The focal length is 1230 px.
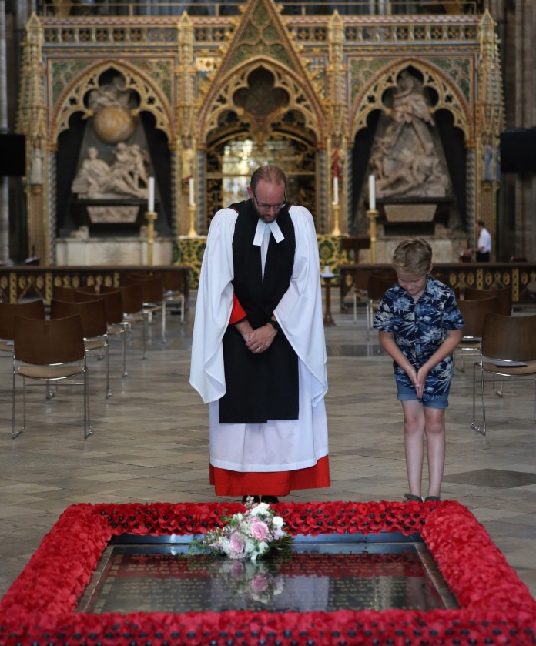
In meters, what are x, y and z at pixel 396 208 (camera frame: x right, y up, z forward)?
(2.74, 2.45, 26.36)

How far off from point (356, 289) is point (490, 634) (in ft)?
47.9

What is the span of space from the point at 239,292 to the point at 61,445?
10.7 feet

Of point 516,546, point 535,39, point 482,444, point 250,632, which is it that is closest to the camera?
point 250,632

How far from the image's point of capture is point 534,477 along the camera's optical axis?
7.46 meters

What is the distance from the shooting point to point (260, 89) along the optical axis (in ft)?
87.2

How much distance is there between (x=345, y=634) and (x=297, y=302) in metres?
2.24

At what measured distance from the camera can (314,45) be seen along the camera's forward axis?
25487 millimetres

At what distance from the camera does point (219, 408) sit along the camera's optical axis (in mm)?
6183

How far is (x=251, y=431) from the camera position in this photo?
6.18 m

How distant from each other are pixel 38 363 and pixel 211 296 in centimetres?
350

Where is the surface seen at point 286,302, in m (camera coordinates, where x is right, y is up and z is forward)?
(0.09, 0.10, 6.14)

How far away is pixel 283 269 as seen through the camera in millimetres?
6108

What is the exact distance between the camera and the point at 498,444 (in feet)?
28.6

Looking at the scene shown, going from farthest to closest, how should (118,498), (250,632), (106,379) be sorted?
1. (106,379)
2. (118,498)
3. (250,632)

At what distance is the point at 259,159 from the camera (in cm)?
2806

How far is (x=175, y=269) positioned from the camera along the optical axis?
799 inches

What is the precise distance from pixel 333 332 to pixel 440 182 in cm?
949

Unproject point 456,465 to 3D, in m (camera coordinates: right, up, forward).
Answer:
(1.21, -0.92, 7.93)

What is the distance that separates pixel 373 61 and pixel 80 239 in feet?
23.6

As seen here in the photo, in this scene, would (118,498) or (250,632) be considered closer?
(250,632)

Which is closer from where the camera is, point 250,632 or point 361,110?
point 250,632
